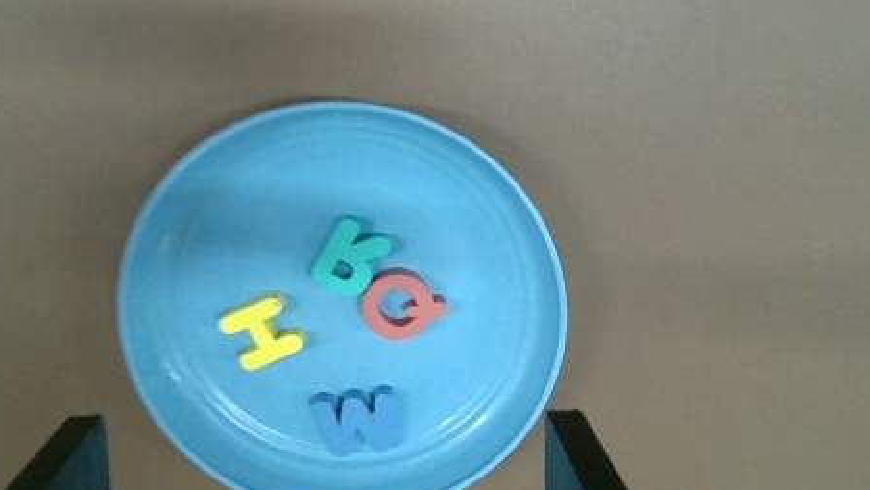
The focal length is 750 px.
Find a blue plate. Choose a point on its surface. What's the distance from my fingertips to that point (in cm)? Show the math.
Where the fingertips would meet: at (327, 421), depth ≈ 16.4 cm
Blue plate: at (396, 387), depth ≈ 35.3 cm
Forward = object depth − fingertip depth = 35.3 − 16.4 = 18.9 cm
Right of the fingertips ≈ 2.0 cm
Down from the fingertips ≈ 5.2 cm
Total distance = √(forward² + right² + down²) = √(18.9² + 2.0² + 5.2²) = 19.7 cm
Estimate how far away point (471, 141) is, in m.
0.331
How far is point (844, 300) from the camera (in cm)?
33.9
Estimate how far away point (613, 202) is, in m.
0.334
